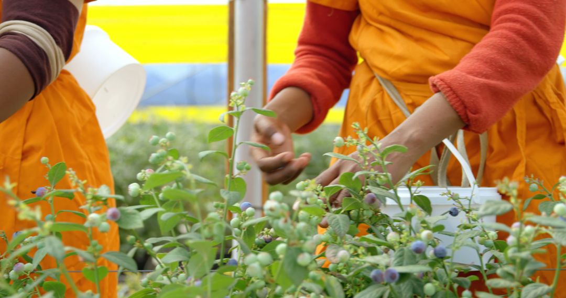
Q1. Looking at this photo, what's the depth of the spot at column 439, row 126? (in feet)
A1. 5.7 feet

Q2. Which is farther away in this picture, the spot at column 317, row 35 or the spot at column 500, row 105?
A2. the spot at column 317, row 35

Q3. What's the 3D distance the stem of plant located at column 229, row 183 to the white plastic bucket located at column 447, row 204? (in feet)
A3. 1.3 feet

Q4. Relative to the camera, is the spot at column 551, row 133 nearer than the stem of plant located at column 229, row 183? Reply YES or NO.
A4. NO

